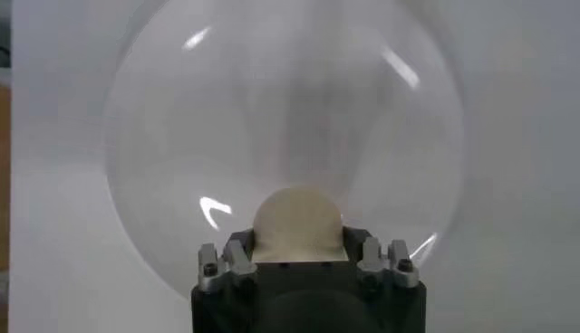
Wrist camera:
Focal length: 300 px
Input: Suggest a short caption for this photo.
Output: Robot gripper at work
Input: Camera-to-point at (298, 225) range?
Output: Judging by eye, the point at (298, 225) is 8.9in from the camera.
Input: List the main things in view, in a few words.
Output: Black gripper, pale rounded object, clear round dish, white surface
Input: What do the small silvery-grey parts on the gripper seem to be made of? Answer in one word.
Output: Metal
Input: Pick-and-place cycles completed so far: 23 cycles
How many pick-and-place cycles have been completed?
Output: So far, 23 cycles have been completed.
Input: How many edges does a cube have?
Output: A cube has 12 edges.
